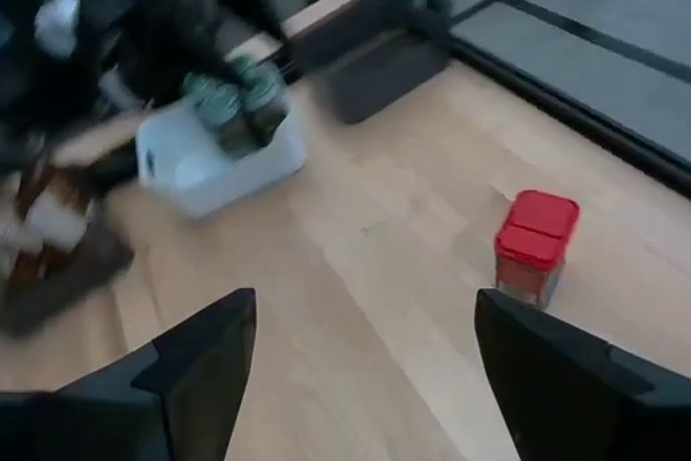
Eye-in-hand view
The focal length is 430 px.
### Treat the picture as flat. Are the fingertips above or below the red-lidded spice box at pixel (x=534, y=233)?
below

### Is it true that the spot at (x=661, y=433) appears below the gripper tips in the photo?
yes

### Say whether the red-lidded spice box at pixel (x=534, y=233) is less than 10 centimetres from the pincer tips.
no

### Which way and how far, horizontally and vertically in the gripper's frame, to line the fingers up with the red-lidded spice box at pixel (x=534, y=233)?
right 14.8 centimetres and down 6.1 centimetres

